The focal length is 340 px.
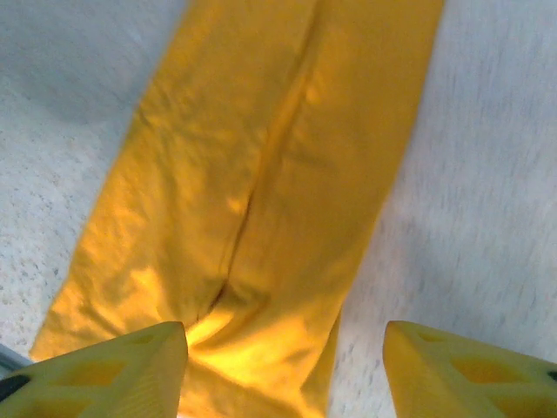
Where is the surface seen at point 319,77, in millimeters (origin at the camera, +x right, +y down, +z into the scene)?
(31, -105, 265)

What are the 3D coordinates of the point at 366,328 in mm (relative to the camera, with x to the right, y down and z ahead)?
(56, 75, 220)

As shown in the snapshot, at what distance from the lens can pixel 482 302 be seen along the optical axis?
0.214m

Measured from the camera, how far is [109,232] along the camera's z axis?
261 mm

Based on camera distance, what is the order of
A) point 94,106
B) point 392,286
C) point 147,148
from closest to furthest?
1. point 392,286
2. point 147,148
3. point 94,106

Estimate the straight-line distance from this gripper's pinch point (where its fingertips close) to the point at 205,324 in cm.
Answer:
14.0

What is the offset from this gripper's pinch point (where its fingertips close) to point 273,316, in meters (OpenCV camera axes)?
(-0.005, 0.030, 0.119)

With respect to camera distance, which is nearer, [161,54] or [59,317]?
[59,317]

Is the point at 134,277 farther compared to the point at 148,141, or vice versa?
the point at 148,141

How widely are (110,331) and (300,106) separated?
0.712 feet

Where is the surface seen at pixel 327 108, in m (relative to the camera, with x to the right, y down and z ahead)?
(0.037, -0.080, 0.263)

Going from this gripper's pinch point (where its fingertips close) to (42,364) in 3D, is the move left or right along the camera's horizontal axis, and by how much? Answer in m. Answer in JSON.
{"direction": "left", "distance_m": 0.057}

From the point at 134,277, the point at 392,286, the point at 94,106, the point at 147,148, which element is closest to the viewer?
the point at 392,286

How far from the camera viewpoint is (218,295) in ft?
0.759

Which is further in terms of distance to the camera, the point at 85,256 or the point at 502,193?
the point at 85,256

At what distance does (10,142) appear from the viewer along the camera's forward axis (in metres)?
0.305

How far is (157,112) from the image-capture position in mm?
285

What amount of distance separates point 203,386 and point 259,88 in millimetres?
222

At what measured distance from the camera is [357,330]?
220 mm

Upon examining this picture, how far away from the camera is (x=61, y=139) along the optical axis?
0.976ft

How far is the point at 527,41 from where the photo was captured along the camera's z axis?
0.257 metres

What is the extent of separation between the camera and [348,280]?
214mm

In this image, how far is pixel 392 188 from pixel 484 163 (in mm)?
67

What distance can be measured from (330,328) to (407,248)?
0.250 ft

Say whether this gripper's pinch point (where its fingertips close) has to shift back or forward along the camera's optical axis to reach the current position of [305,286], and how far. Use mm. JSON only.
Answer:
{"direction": "forward", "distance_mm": 127}

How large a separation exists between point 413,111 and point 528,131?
8.0 cm
